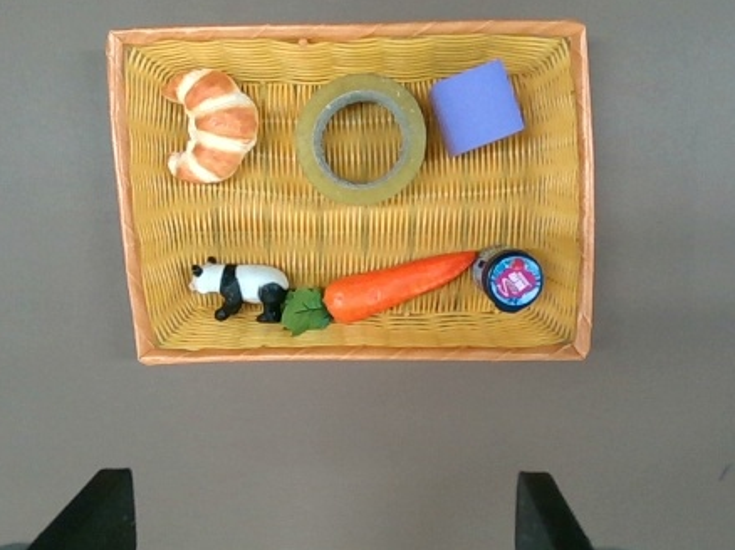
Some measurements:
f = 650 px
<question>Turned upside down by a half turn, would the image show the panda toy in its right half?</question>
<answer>Yes.</answer>
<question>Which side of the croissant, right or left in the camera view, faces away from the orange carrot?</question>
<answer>Left.</answer>
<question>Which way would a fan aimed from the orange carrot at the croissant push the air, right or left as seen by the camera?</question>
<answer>Left.</answer>
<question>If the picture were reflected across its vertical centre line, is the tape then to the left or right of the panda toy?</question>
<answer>Left.</answer>
